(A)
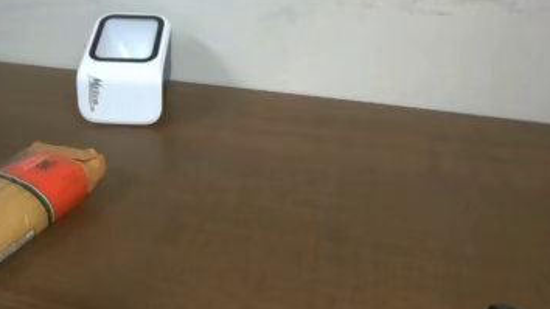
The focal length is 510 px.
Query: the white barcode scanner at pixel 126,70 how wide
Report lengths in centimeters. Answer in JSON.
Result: {"answer_cm": 9.0}
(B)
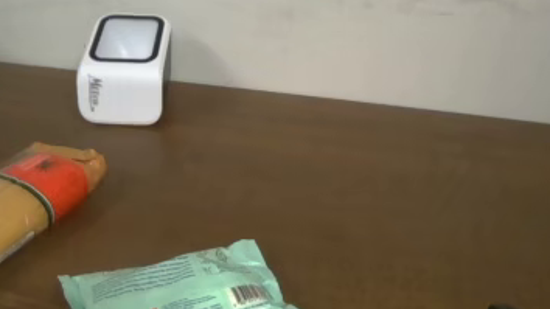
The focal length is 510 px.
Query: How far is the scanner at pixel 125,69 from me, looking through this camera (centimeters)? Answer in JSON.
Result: {"answer_cm": 52.7}
